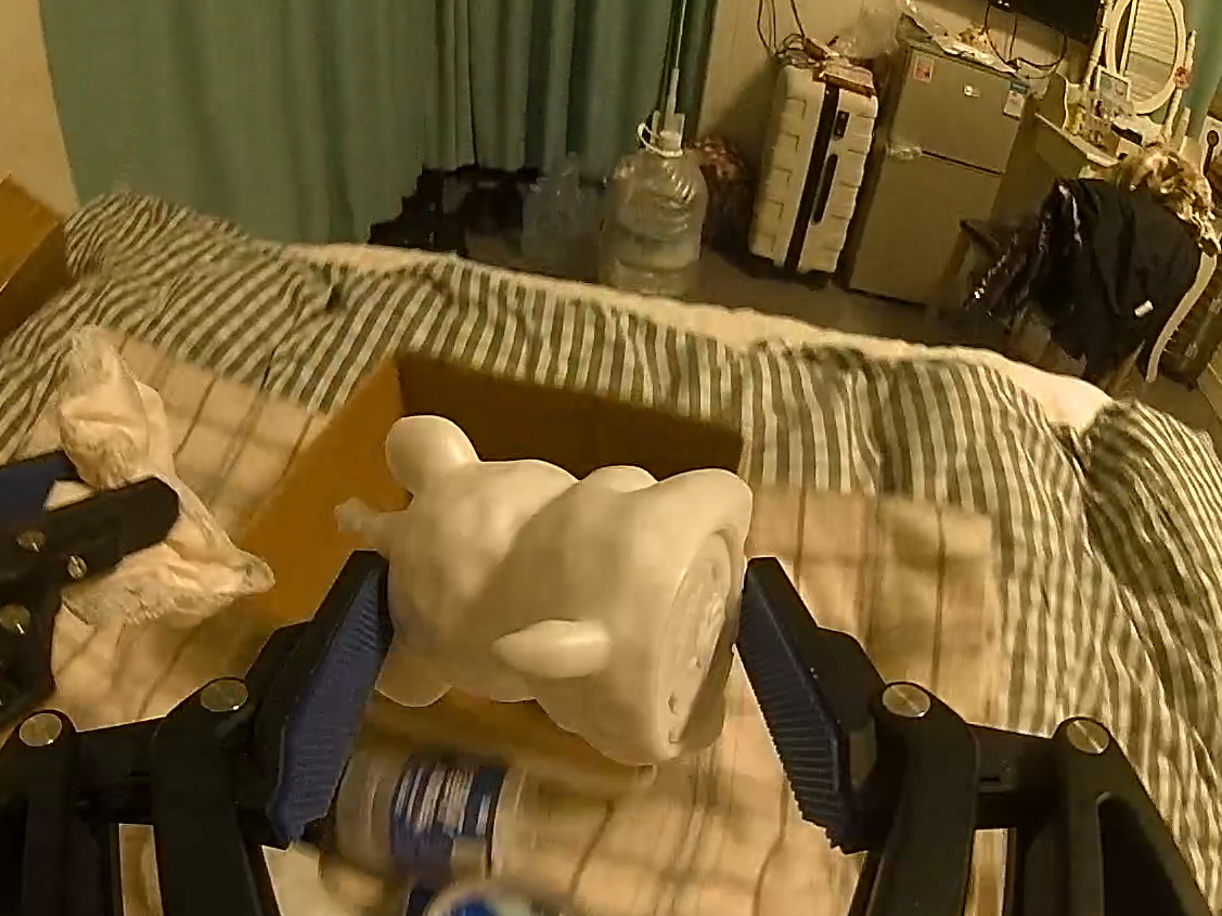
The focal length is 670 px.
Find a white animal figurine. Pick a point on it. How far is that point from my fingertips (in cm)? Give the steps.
Where the fingertips would meet: pixel (570, 576), depth: about 12.9 cm
White animal figurine: pixel (593, 595), depth: about 8.9 cm
Ahead = object depth - fingertip depth = 8.9 - 12.9 = -4.0 cm
Right of the fingertips: about 0.3 cm
Down from the fingertips: about -0.9 cm
Distance = sqrt(ahead^2 + right^2 + down^2) = sqrt((-4.0)^2 + 0.3^2 + (-0.9)^2) = 4.1 cm
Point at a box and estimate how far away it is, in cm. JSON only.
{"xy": [514, 420], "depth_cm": 39.9}
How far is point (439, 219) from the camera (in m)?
2.015
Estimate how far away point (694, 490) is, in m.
0.098
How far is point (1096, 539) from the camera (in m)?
0.423
